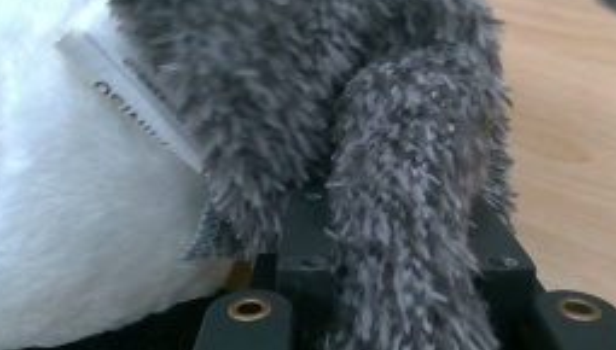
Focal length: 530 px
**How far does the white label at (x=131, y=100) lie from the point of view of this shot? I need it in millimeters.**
93mm

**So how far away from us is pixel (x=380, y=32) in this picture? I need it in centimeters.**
9.5cm

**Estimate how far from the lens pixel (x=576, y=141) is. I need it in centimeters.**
20.0cm

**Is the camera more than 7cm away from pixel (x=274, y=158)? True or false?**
true

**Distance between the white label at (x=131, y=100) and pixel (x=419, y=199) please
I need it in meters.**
0.052m

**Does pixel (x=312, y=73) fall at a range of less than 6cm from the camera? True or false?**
false

